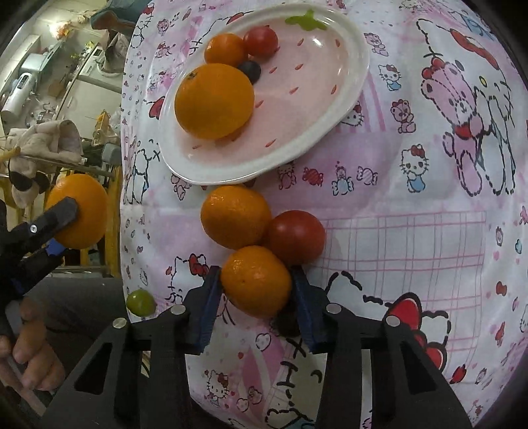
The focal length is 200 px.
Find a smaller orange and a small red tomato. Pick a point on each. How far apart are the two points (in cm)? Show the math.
Smaller orange: pixel (255, 280), depth: about 9.6 cm
Small red tomato: pixel (294, 236), depth: about 10.3 cm
Difference in the image plane: about 2.9 cm
Depth difference = 10.3 - 9.6 = 0.7 cm
Distance = sqrt(difference in the image plane^2 + depth difference^2) = sqrt(2.9^2 + 0.7^2) = 3.0 cm
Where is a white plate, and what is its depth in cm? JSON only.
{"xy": [307, 88], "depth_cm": 12.2}
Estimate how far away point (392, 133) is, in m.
0.088
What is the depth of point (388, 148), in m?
0.090
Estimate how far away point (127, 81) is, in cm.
26.4
